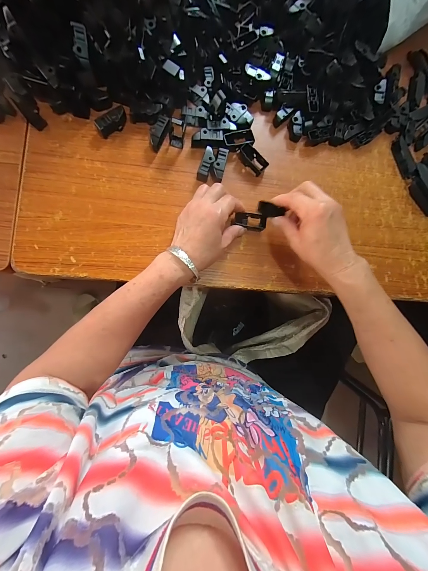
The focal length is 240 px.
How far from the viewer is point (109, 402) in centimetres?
28.1

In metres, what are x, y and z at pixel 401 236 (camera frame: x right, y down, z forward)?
(0.333, -0.086, 0.424)

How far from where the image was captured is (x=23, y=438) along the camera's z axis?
18.7 centimetres

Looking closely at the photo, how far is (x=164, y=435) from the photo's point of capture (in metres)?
0.210

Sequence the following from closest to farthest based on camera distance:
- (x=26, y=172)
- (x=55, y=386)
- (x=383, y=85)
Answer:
(x=55, y=386)
(x=26, y=172)
(x=383, y=85)

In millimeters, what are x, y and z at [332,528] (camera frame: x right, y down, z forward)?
(91, 186, 183)

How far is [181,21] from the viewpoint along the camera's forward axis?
1.101ft

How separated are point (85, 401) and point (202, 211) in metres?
0.274

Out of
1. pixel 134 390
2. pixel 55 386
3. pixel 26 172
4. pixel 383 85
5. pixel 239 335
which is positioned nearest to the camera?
pixel 55 386

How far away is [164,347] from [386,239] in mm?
445

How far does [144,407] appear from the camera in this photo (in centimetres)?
24.8

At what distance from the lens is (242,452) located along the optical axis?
213 mm

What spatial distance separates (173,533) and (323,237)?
306 mm

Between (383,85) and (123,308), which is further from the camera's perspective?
(383,85)

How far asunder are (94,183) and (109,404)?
12.30 inches

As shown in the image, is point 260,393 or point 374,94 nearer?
point 260,393

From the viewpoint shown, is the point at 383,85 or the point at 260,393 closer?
the point at 260,393

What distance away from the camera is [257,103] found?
1.336ft

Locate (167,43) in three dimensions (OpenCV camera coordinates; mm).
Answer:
(-65, -334, 330)

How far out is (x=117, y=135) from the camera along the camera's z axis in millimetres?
373

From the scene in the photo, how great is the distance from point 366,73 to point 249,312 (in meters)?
0.541

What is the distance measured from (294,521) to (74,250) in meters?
0.392

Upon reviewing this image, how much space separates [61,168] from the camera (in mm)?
356
